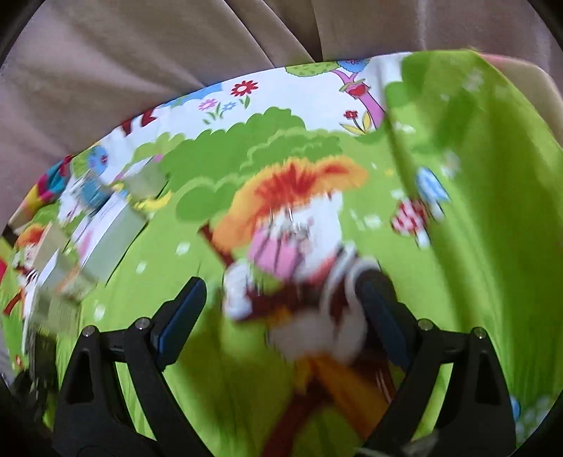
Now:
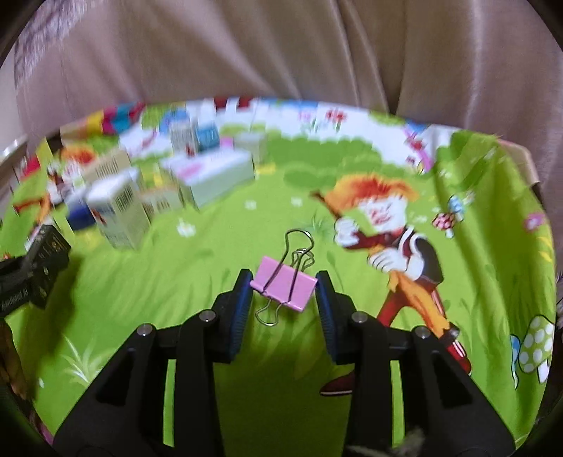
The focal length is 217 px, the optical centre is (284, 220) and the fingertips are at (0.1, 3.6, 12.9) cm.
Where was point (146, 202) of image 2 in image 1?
[66, 292]
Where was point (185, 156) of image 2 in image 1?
[87, 221]
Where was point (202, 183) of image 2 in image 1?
[93, 258]
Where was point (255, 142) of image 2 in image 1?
[138, 177]
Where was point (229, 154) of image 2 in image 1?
[113, 207]
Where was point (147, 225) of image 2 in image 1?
[76, 314]
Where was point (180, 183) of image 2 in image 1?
[80, 262]
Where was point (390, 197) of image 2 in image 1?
[312, 200]
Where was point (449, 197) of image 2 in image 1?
[416, 170]
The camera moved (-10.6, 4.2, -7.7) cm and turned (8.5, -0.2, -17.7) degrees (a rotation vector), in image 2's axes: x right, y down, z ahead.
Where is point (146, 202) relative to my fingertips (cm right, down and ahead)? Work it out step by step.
In image 1: (66, 292)
Lens distortion: too large to triangulate
Depth by eye ≈ 20.9 cm
Right of the camera ≈ -15.7 cm
Down from the camera ≈ -2.0 cm
From the fingertips = (right, down, depth) − fingertips = (-15.7, -2.0, 20.9) − (0.1, 3.6, 12.9) = (-15.8, -5.6, 8.0) cm
Would the fingertips close on that exact spot? no
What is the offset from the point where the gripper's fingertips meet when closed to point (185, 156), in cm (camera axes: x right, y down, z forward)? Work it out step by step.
In image 1: (87, 221)
Lens distortion: too large to triangulate
Depth by eye ≈ 27.5 cm
Right of the camera ≈ -14.1 cm
Down from the camera ≈ -9.0 cm
From the fingertips = (right, down, depth) − fingertips = (-14.1, -9.0, 27.5) − (0.1, 3.6, 12.9) = (-14.2, -12.6, 14.6) cm
Would the fingertips close on that exact spot? no
